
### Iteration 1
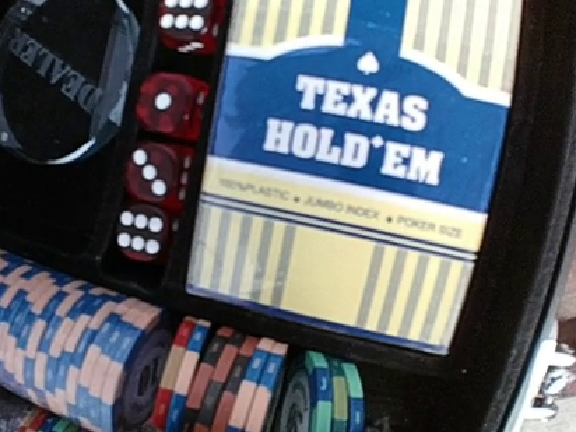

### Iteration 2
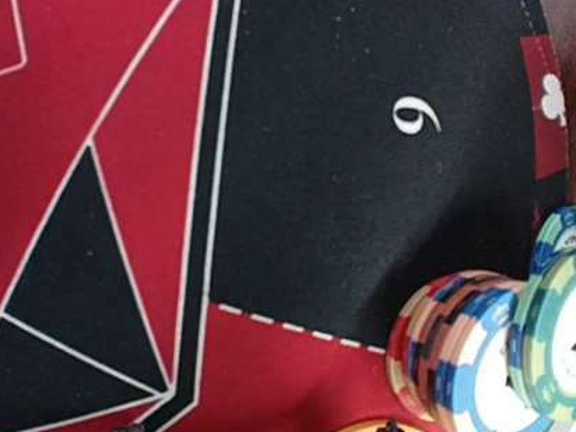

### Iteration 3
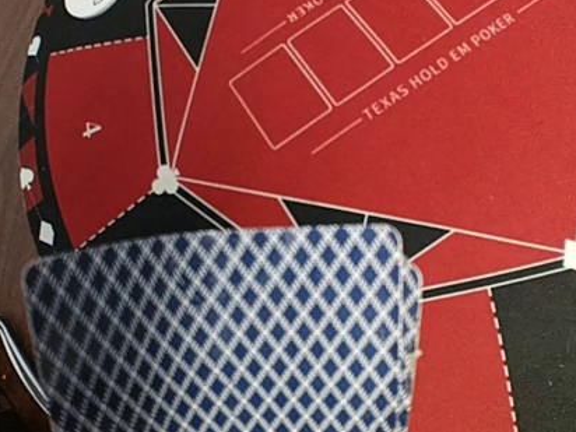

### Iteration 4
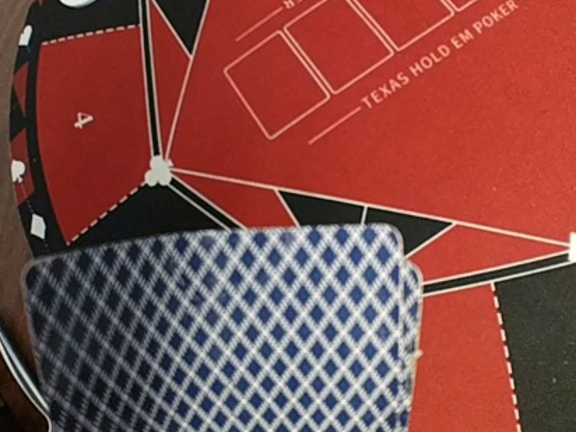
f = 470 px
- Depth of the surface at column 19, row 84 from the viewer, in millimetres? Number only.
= 264
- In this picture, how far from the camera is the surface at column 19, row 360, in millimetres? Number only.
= 244
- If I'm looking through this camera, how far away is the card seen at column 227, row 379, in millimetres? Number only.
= 67
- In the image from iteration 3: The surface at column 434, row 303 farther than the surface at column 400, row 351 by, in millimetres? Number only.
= 131
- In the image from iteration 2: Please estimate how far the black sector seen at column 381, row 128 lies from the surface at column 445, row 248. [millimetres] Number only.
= 35
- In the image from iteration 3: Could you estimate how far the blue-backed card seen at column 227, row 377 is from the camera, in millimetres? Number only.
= 68
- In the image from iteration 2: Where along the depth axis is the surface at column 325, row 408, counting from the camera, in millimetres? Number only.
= 108
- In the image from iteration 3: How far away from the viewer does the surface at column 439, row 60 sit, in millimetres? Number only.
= 212
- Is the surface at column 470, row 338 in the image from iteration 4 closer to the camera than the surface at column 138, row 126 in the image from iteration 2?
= no
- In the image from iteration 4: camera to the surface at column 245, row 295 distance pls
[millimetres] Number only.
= 67
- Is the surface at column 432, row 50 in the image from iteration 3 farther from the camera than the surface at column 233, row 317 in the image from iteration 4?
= yes
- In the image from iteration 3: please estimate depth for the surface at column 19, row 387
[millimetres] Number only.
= 257
